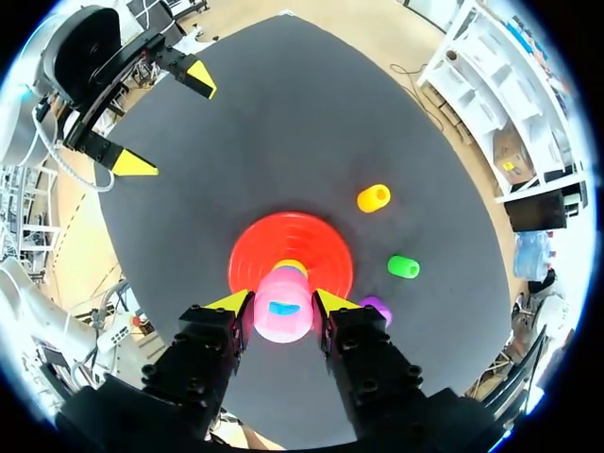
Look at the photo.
distance from the surface at column 351, row 125 to the surface at column 154, row 150 is roughly 36 centimetres
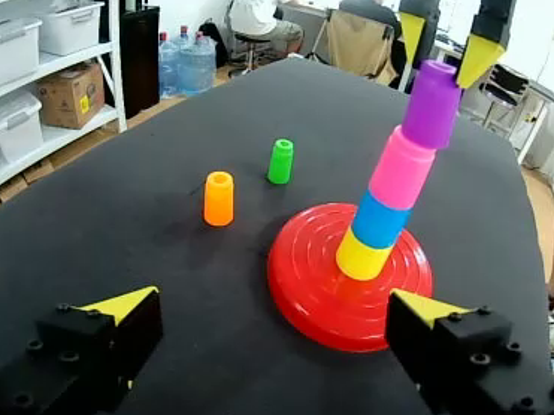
distance from the surface at column 260, row 385 to the surface at column 489, row 326 is roughly 20 centimetres
